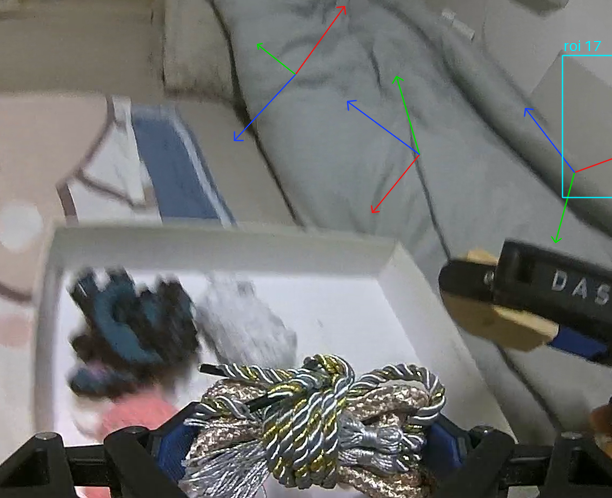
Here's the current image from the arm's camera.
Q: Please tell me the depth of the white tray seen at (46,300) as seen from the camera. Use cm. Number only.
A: 21.0
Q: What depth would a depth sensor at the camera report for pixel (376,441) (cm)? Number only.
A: 11.4
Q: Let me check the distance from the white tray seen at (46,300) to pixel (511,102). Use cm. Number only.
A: 69.9
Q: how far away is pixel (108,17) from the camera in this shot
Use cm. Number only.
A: 78.0
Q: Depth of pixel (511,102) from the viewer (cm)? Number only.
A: 59.9
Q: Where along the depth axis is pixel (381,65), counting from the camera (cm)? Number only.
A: 59.8
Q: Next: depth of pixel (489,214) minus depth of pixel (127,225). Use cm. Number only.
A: 11.0
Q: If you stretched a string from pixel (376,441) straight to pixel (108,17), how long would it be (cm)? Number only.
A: 104.6
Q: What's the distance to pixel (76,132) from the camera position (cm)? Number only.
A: 39.2
